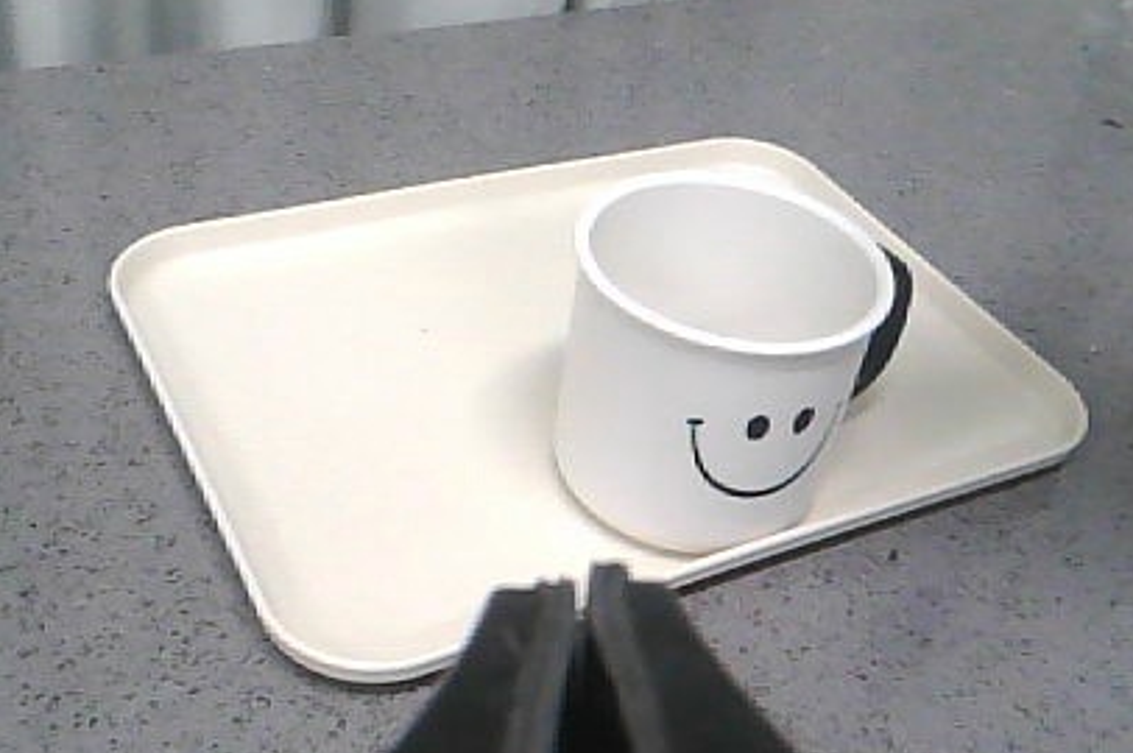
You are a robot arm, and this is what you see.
[request] Hey, how wide's the white mug seen at 738,308 in centimetres? Digits only.
[reply] 8.6
